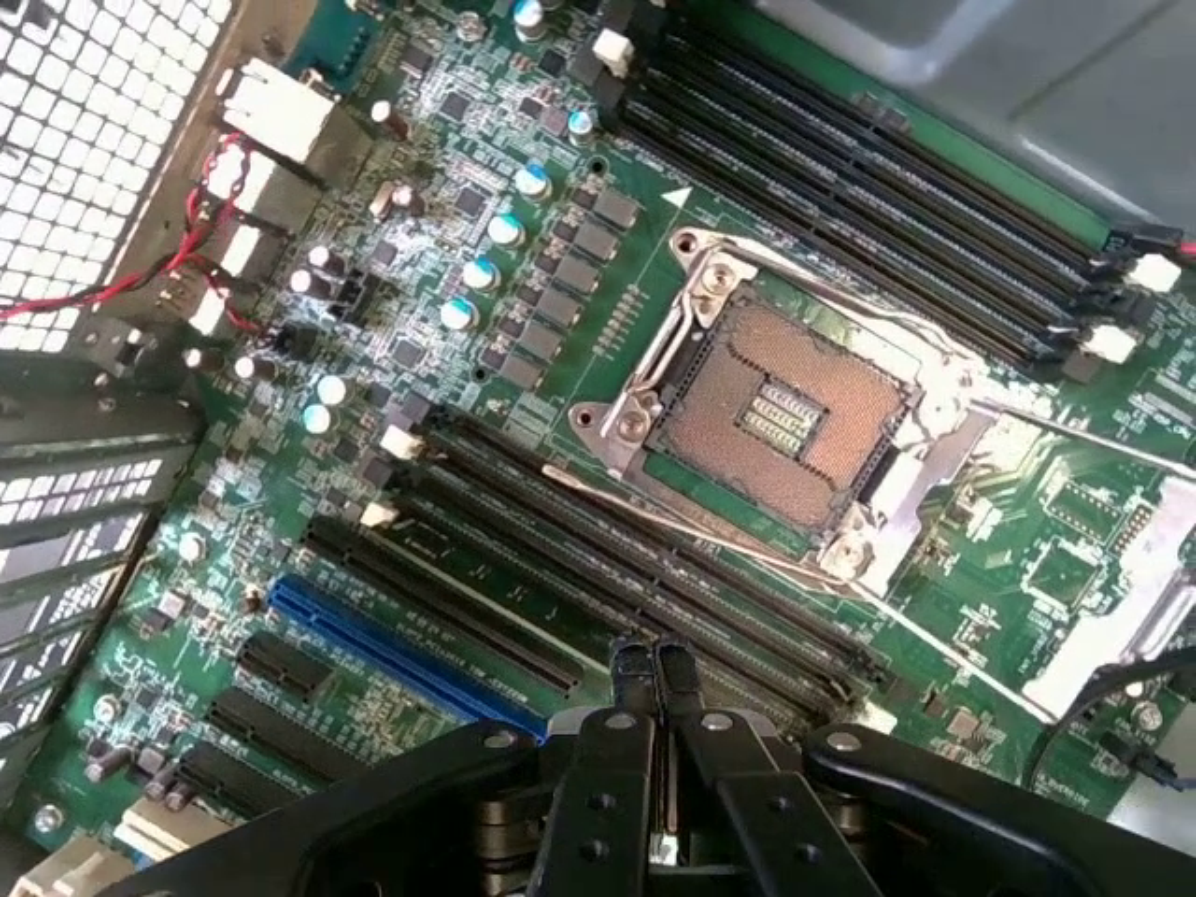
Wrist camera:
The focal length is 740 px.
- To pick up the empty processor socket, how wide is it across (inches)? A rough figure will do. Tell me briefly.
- Roughly 2 inches.
